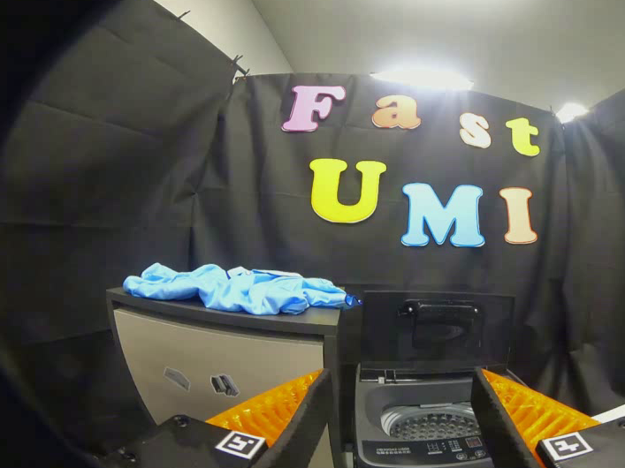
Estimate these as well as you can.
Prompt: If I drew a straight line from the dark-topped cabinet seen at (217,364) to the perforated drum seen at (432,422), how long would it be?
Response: roughly 43.6 centimeters

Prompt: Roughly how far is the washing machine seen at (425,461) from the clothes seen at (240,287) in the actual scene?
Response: I get 39.9 centimeters.

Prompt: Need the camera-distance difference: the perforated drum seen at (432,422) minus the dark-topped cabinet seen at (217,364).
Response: Approximately 8.7 centimeters.

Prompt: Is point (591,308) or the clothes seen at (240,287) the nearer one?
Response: The closer one is the clothes seen at (240,287).

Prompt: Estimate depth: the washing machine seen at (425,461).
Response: Roughly 25.8 centimeters from the viewpoint.

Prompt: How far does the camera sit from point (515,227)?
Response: Approximately 103.1 centimeters.

